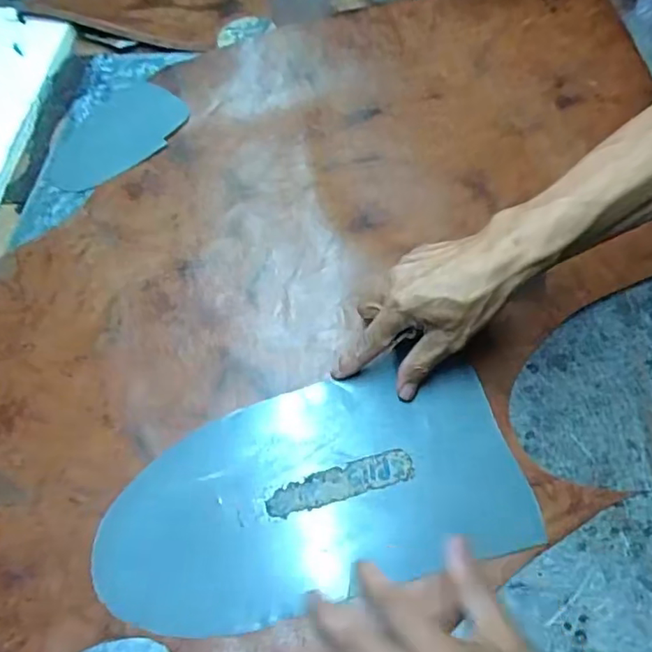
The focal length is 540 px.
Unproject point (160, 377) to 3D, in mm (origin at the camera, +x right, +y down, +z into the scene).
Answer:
(-138, 43, 451)

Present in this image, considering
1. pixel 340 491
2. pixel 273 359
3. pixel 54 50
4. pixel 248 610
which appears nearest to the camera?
pixel 248 610

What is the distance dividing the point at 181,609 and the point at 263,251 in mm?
301

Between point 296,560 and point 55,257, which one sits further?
point 55,257

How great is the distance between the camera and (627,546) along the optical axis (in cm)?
36.8

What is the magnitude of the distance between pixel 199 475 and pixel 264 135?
37.1cm

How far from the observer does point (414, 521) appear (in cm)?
38.0

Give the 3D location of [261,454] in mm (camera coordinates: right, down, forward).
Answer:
(-49, 98, 414)

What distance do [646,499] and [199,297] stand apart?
0.39 meters

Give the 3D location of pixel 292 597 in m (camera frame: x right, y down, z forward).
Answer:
(-0.023, 0.182, 0.361)

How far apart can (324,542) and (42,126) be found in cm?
56.2

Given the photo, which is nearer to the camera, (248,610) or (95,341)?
(248,610)

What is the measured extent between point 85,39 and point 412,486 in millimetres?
670

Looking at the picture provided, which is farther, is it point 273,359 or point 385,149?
point 385,149

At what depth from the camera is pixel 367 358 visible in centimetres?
42.1

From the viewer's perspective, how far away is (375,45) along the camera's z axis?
626 mm

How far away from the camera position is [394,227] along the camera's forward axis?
518 mm

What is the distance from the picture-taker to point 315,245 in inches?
19.96

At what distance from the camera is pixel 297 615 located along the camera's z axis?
355mm

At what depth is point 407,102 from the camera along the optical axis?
0.59 metres

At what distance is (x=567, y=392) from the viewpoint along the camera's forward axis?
423mm

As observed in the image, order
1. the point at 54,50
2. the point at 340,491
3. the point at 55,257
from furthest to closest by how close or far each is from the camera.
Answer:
the point at 54,50 → the point at 55,257 → the point at 340,491

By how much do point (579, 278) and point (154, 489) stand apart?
0.39m
